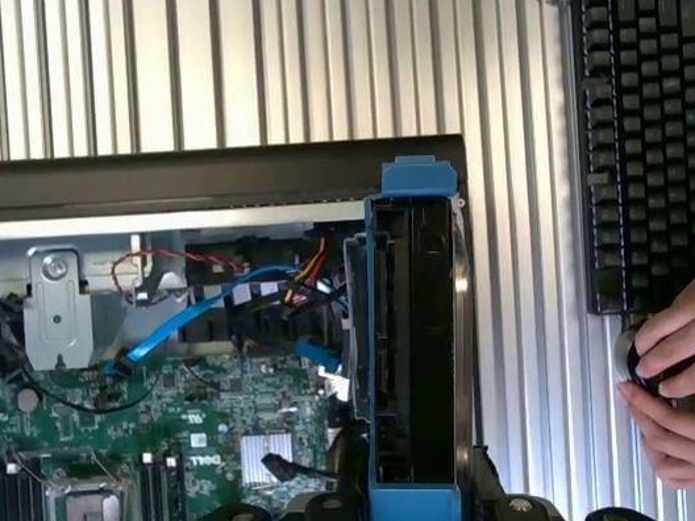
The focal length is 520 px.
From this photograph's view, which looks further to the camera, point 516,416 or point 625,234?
point 516,416

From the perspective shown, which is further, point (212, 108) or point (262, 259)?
point (212, 108)

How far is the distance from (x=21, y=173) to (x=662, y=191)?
486 mm

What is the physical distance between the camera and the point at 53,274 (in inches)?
15.08

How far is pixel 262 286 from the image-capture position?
37.6cm

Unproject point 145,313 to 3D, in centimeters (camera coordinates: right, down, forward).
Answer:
(-17.4, 4.6, 45.3)

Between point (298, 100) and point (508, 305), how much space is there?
0.272 m

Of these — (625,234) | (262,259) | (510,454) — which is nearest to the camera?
(262,259)

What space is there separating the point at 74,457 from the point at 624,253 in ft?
1.694

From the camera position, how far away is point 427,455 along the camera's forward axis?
0.369 ft

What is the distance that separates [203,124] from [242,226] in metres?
0.215

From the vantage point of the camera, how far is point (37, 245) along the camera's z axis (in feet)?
1.257

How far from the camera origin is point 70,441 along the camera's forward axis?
464 mm

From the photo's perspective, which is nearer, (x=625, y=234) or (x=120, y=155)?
(x=120, y=155)

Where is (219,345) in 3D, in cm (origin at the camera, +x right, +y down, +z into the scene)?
(-11.3, 7.5, 46.2)

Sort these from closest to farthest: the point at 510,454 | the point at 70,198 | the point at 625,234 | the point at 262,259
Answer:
the point at 70,198 < the point at 262,259 < the point at 625,234 < the point at 510,454

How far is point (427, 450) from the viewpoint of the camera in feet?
0.369

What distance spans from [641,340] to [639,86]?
22.0 cm

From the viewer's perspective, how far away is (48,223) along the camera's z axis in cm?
31.4

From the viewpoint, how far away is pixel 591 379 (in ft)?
1.541

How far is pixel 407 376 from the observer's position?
0.116 m

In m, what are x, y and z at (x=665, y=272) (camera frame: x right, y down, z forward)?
(0.275, 0.011, 0.433)

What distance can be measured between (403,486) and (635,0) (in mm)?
492
